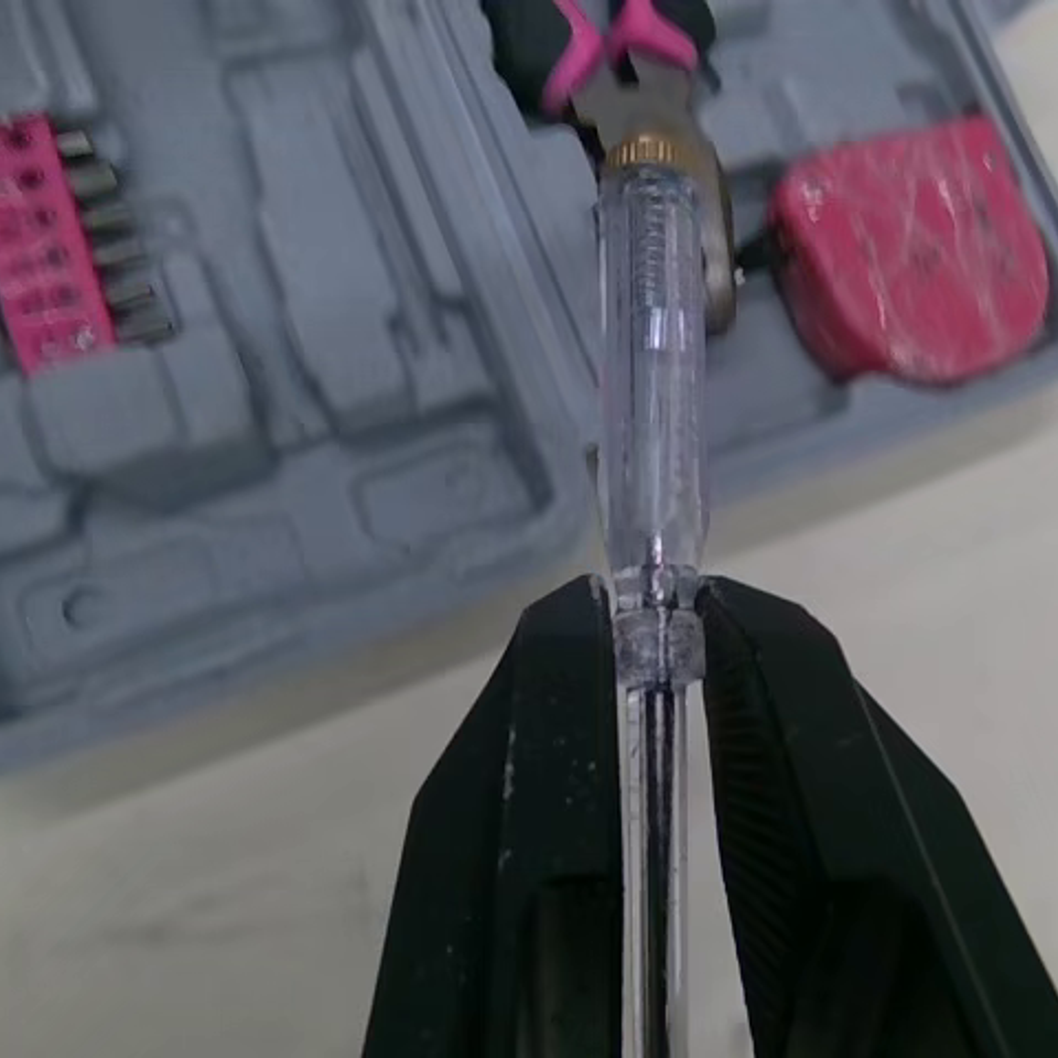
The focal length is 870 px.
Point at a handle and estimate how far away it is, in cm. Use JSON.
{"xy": [549, 45], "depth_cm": 17.2}
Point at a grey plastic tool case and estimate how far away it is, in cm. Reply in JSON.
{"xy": [128, 534], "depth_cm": 14.7}
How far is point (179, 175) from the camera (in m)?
0.158
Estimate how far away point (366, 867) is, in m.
0.154
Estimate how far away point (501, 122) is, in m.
0.168
